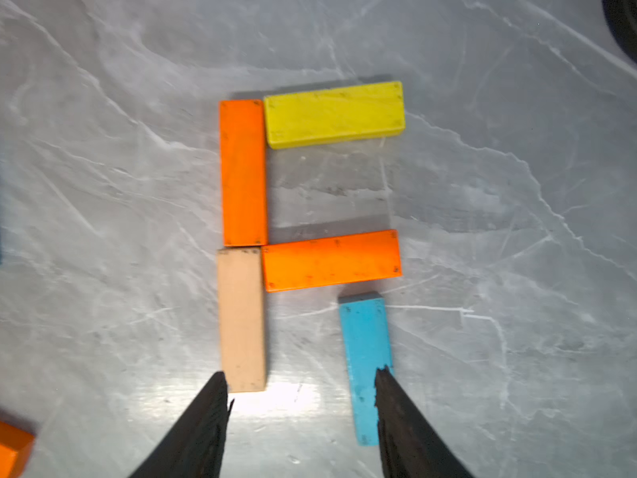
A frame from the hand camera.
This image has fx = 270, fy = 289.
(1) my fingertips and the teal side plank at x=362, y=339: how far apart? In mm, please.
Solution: 93
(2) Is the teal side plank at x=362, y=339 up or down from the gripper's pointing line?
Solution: down
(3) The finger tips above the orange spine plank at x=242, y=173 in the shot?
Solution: no
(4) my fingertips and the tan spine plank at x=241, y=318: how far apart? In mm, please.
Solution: 93
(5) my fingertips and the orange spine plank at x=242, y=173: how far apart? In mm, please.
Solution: 127
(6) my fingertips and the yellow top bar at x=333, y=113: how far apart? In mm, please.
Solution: 149
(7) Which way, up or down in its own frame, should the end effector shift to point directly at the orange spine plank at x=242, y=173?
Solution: up
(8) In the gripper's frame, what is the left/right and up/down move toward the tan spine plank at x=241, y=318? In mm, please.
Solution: 42 left, 39 down
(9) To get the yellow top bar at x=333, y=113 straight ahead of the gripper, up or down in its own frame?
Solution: up
